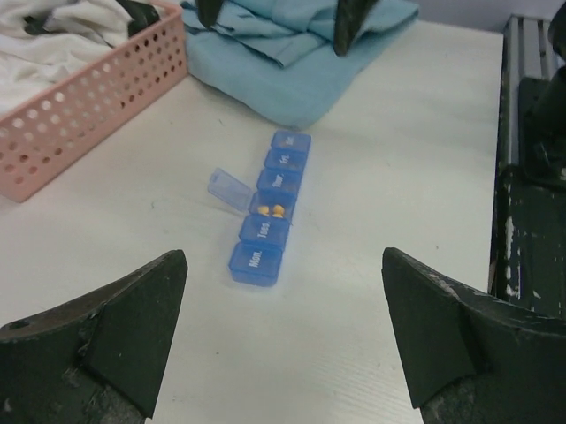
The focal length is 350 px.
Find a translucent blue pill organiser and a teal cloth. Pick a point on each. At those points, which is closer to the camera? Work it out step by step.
Translucent blue pill organiser: at (256, 258), depth ≈ 26.8 cm
Teal cloth: at (266, 53), depth ≈ 46.4 cm
Comparison: 26.8 < 46.4
Answer: translucent blue pill organiser
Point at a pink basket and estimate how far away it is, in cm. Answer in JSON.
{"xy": [56, 127], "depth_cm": 33.1}
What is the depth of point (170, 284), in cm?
12.8
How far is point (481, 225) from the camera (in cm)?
31.5
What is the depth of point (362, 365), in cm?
24.1
